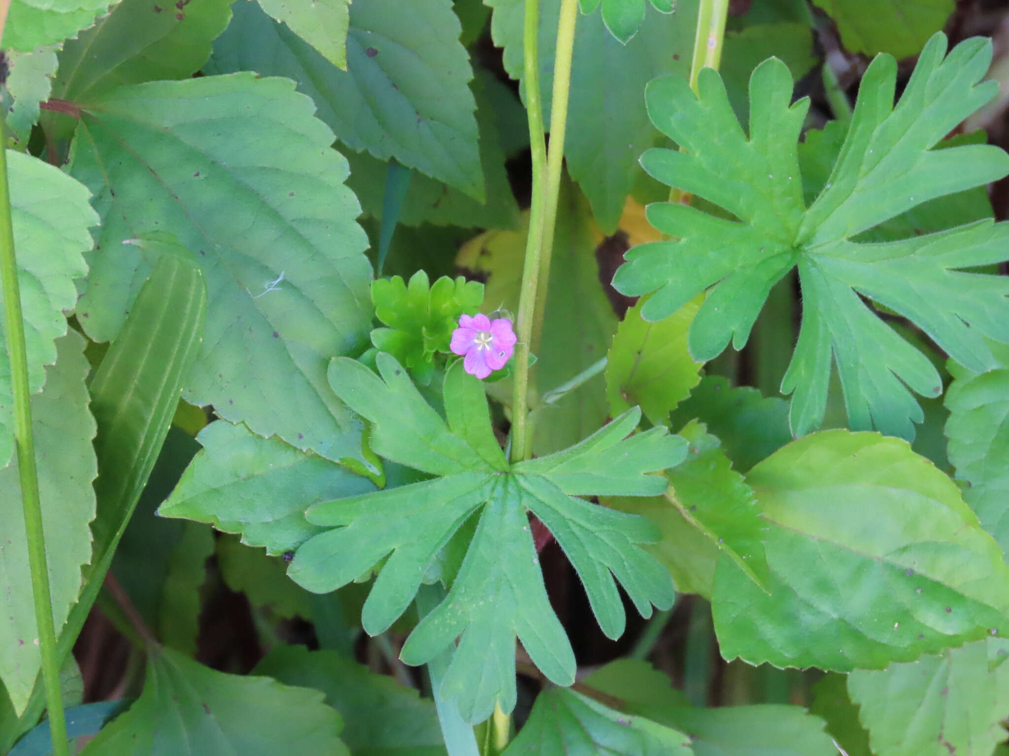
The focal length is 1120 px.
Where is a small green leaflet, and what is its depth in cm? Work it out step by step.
Location: (497, 537)
Edges: (313, 507), (670, 582)
Size in pixels = sqrt((670 - 313)^2 + (582 - 507)^2) = 365 px
Physical size: about 5.0 cm
Distance = focal length * physical size / size in pixels = 1120 * 5.0 / 365 = 15.3 cm
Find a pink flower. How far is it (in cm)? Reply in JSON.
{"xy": [484, 344], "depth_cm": 15.2}
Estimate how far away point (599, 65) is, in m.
0.188
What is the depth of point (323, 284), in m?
0.152
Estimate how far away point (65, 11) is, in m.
0.139
